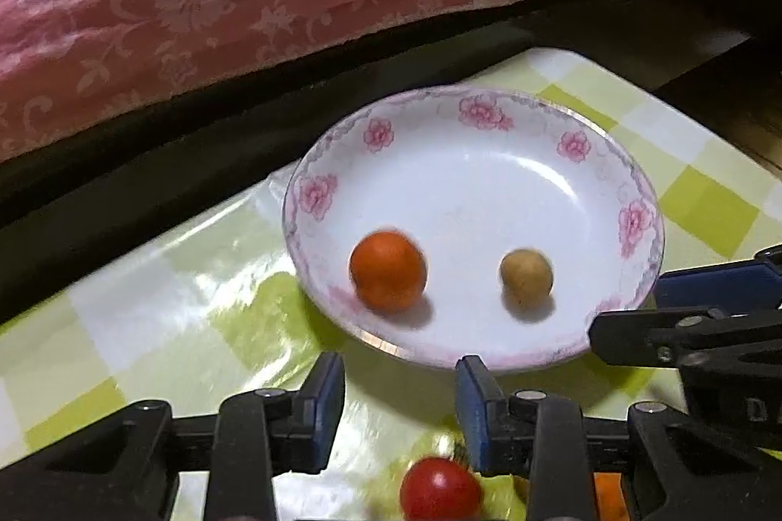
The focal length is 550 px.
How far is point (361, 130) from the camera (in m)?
0.31
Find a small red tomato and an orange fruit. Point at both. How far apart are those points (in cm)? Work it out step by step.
Small red tomato: pixel (438, 488), depth ≈ 18.1 cm
Orange fruit: pixel (389, 271), depth ≈ 23.9 cm
Gap across the image ≈ 7.6 cm
Depth gap = 23.9 - 18.1 = 5.8 cm
Total distance = √(gap across the image² + depth gap²) = √(7.6² + 5.8²) = 9.6 cm
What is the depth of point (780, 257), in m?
0.16
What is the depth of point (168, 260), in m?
0.27
